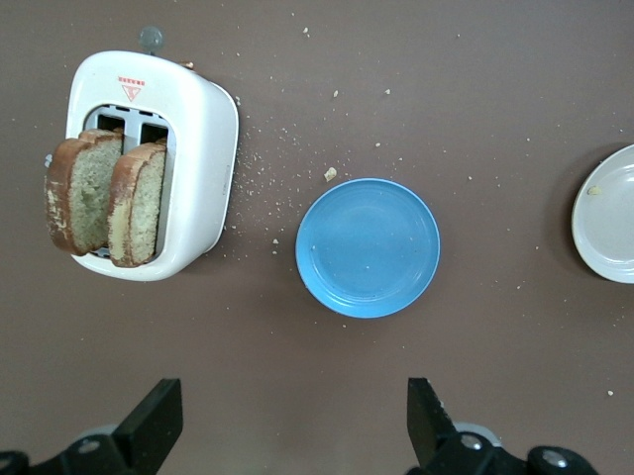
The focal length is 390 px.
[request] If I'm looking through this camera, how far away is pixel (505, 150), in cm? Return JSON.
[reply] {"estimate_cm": 51.9}
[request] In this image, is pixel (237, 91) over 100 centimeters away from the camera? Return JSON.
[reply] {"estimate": false}
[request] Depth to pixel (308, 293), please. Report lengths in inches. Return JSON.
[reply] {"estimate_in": 22.2}
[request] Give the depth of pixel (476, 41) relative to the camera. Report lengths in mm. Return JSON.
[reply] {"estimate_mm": 489}
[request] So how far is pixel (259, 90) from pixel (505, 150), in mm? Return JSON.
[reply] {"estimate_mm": 341}
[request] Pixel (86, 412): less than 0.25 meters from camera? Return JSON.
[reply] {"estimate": false}
